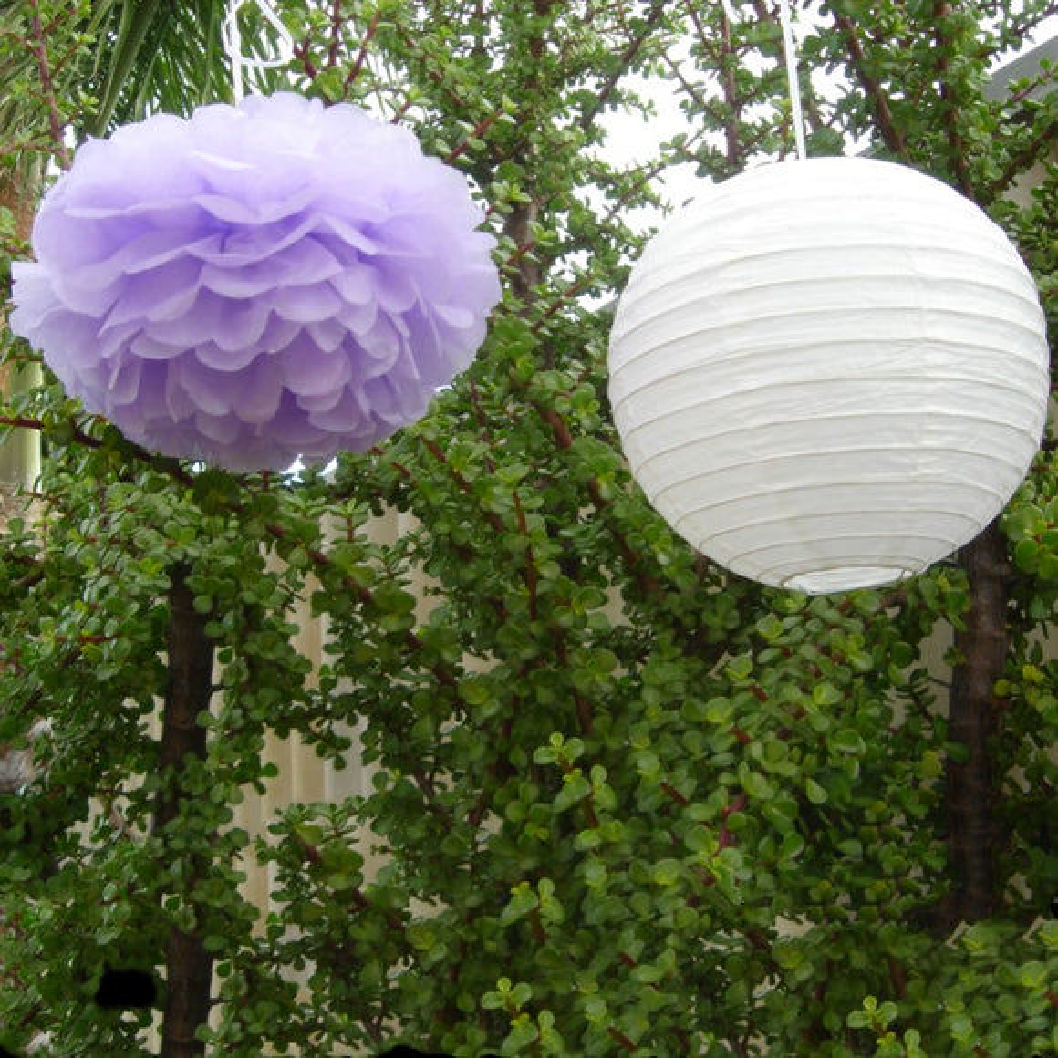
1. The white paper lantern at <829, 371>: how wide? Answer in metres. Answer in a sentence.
The physical width of the white paper lantern at <829, 371> comes out to 0.299 m.
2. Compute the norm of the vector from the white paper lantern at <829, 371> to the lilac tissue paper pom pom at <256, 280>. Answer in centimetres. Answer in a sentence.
Between the white paper lantern at <829, 371> and the lilac tissue paper pom pom at <256, 280>, the distance is 38.8 cm.
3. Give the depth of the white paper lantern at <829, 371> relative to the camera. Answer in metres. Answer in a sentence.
From the viewpoint of this photo, the white paper lantern at <829, 371> is 1.455 m away.
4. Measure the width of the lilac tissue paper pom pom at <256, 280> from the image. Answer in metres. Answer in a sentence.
The physical width of the lilac tissue paper pom pom at <256, 280> comes out to 0.331 m.
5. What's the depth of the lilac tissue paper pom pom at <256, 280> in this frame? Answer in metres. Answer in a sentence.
The lilac tissue paper pom pom at <256, 280> is at a depth of 1.485 m.
